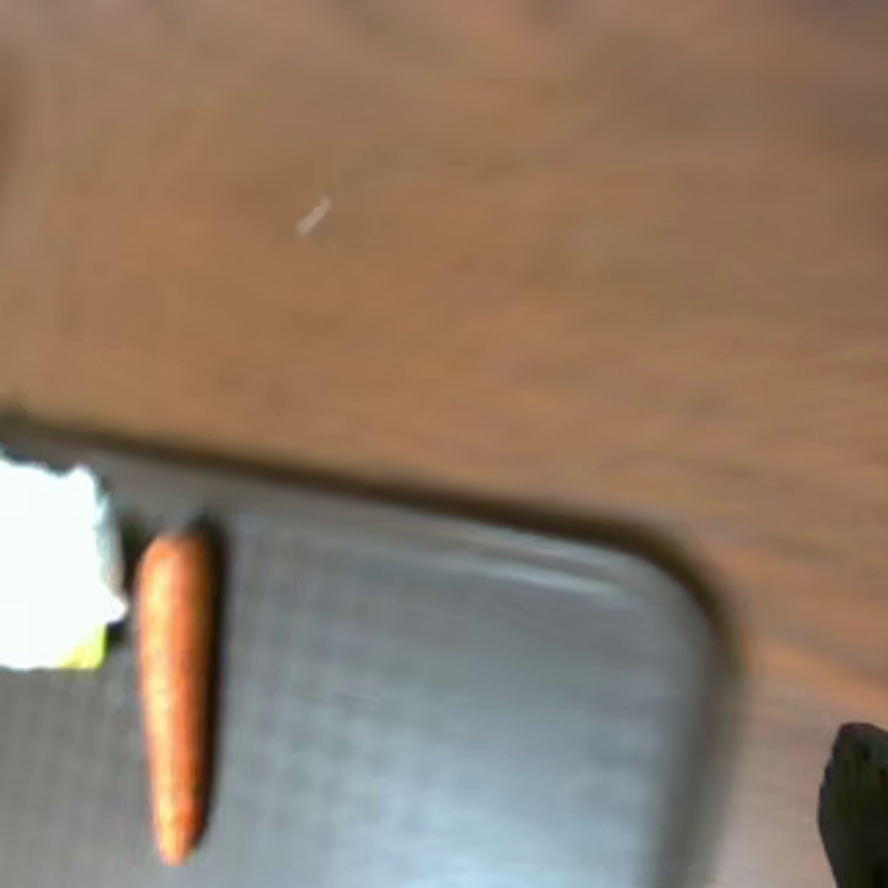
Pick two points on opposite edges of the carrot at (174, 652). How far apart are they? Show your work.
Physical size ≈ 13.7 cm
Endpoints: (174, 534), (174, 864)
Size in pixels = 864 - 534 = 330 px
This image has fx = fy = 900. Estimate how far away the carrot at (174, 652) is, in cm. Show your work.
Depth = focal length · physical size / size in pixels = 900 · 13.7 / 330 = 37.4 cm
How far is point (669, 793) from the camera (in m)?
0.297
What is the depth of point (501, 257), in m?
0.350
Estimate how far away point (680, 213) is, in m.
0.322
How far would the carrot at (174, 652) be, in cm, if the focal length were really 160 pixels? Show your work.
Depth = focal length · physical size / size in pixels = 160 · 13.7 / 330 = 6.6 cm
